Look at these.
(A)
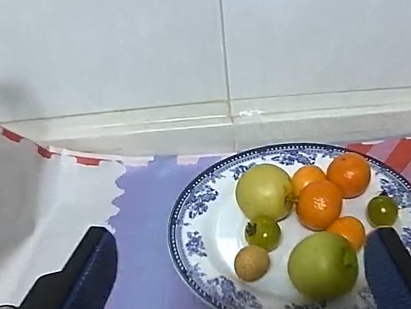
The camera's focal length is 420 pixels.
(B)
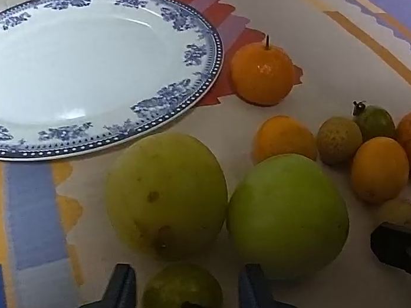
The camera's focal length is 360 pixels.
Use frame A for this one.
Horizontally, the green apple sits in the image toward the right.
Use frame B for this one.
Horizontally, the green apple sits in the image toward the right.
